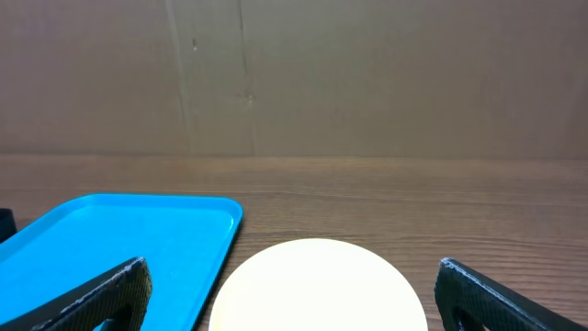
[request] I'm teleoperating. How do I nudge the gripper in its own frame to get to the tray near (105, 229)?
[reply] 27.3 cm to the left, 19.3 cm down, 27.8 cm forward
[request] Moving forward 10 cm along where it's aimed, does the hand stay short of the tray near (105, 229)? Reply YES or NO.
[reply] YES
